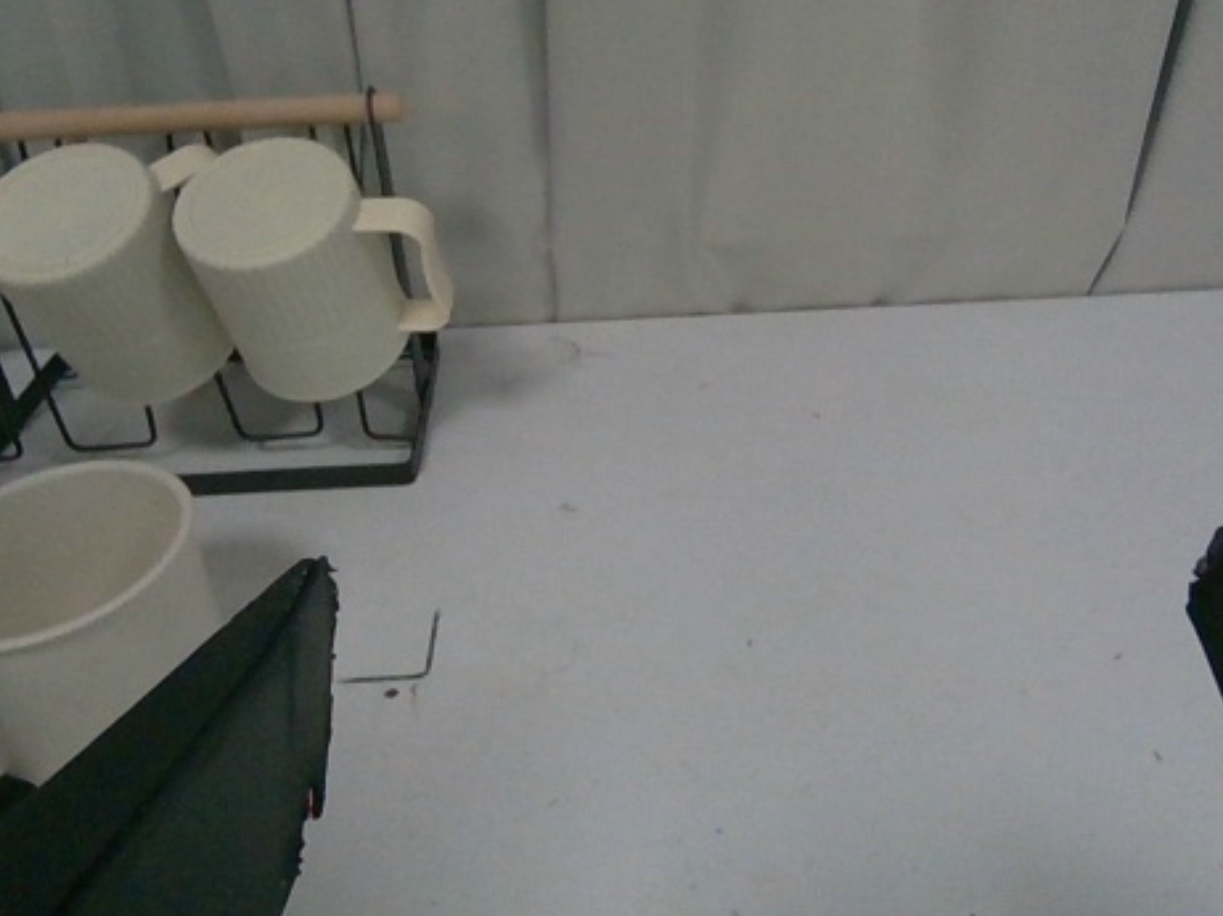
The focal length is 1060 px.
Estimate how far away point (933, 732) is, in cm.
38.8
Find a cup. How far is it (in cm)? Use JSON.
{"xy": [284, 247], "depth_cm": 41.8}
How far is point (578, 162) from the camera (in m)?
0.575
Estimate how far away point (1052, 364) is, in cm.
60.3
